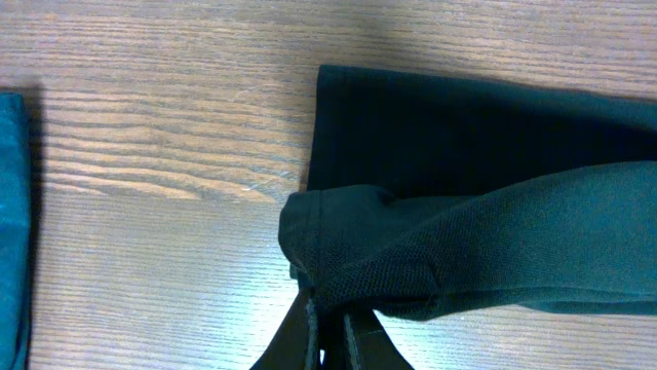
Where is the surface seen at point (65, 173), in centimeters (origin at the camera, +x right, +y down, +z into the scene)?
(-21.2, -1.0, 26.3)

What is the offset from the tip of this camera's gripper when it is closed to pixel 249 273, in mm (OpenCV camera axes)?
(-62, 35, 164)

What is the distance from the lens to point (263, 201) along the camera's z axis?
260 mm

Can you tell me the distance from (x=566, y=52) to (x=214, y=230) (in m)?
0.310

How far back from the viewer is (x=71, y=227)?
26.2cm

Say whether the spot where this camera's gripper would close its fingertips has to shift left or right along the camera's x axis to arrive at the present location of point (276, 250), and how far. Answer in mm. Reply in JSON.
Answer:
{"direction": "left", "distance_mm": 41}

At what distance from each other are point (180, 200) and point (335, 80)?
0.154 m

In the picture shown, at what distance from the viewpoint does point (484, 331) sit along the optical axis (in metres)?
0.256

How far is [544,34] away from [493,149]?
101 mm

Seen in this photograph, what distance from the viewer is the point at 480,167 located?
0.841 ft

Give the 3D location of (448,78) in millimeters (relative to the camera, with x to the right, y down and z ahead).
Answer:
(91, -83, 258)

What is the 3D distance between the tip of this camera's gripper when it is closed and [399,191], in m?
0.170

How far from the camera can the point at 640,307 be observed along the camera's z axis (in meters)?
0.244

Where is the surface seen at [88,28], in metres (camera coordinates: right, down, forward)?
(-0.195, -0.126, 0.265)

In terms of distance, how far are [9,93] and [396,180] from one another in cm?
31.6

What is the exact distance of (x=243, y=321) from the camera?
258mm

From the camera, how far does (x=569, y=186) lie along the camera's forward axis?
0.633 ft

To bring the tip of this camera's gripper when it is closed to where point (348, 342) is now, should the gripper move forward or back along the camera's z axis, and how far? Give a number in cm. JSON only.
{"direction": "back", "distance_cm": 3.1}

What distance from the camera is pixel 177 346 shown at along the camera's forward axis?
0.258 metres

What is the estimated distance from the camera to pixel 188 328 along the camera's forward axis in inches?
10.19

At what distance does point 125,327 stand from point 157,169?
12.7cm

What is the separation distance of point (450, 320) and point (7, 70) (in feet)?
1.320
